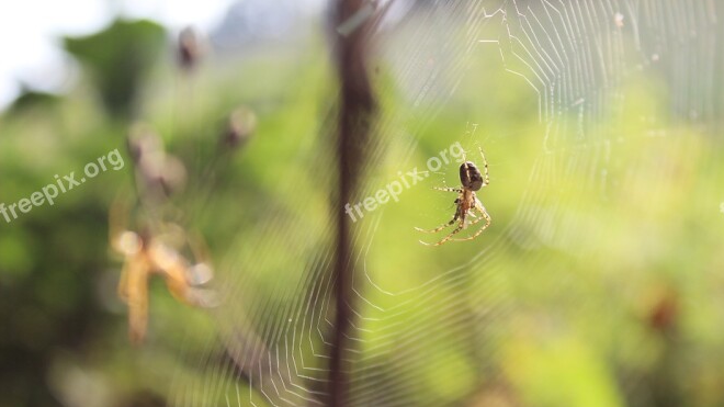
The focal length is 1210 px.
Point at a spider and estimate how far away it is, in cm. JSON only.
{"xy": [465, 203], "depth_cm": 21.7}
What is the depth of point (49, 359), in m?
0.319
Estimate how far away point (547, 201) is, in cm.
30.9
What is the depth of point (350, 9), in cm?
16.1
